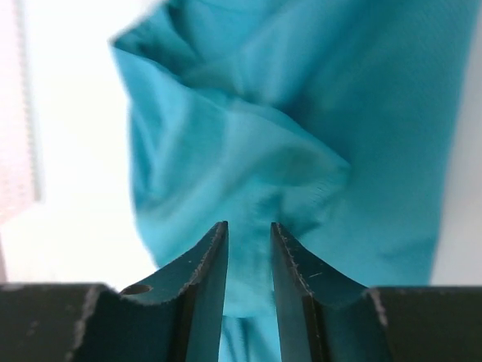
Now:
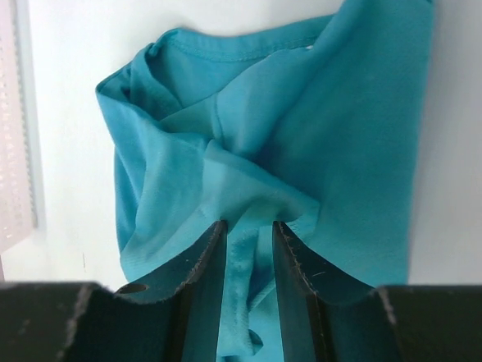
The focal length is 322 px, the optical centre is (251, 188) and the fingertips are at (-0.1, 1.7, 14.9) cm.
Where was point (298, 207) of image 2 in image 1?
[325, 164]
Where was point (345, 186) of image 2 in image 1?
[380, 139]
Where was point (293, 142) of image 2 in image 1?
[325, 94]
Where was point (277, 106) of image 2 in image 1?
[309, 54]
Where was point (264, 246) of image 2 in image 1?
[288, 206]
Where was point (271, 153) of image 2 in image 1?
[301, 107]
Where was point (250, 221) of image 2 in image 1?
[274, 177]
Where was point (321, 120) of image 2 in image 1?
[357, 69]
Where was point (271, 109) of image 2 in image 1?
[303, 57]
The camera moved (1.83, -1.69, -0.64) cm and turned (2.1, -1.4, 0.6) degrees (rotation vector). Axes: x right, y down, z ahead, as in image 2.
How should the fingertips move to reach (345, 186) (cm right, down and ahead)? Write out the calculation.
Match in image 1: (380, 139)
Lens distortion: small
Without the rotation = (380, 139) rotated by (-2.1, 1.4, -0.6) degrees = (388, 149)
Disparity in x = 388 - 345 = 43 px
Pixels from centre = 388 - 251 = 137 px
Depth = (focal length * move right - pixels from centre * move ahead) / disparity = (322 * 1.83 - 137 * (-0.64)) / 43 = (589.26 - (-87.68)) / 43 = 676.94 / 43 = 15.7 cm
Right of the camera = (x - centre x) * depth / focal length = (345 - 251) * 15.7 / 322 = 4.6 cm
Down from the camera = (y - centre y) * depth / focal length = (186 - 188) * 15.7 / 322 = -0.1 cm
Offset = (right, down, depth) - fingertips = (4.6, -0.1, 15.7) - (-0.1, 1.7, 14.9) = (4.7, -1.8, 0.8) cm
If I closed now, would that point be between the fingertips? no
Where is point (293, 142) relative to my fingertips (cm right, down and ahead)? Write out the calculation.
Match in image 1: (325, 94)
Lens distortion: small
Without the rotation = (325, 94) rotated by (-2.1, 1.4, -0.6) degrees = (332, 105)
Disparity in x = 332 - 293 = 39 px
Pixels from centre = 332 - 251 = 81 px
Depth = (focal length * move right - pixels from centre * move ahead) / disparity = (322 * 1.83 - 81 * (-0.64)) / 39 = (589.26 - (-51.84)) / 39 = 641.1 / 39 = 16.4 cm
Right of the camera = (x - centre x) * depth / focal length = (293 - 251) * 16.4 / 322 = 2.1 cm
Down from the camera = (y - centre y) * depth / focal length = (142 - 188) * 16.4 / 322 = -2.3 cm
Offset = (right, down, depth) - fingertips = (2.1, -2.3, 16.4) - (-0.1, 1.7, 14.9) = (2.2, -4.0, 1.5) cm
If I closed now, would that point be between the fingertips? no
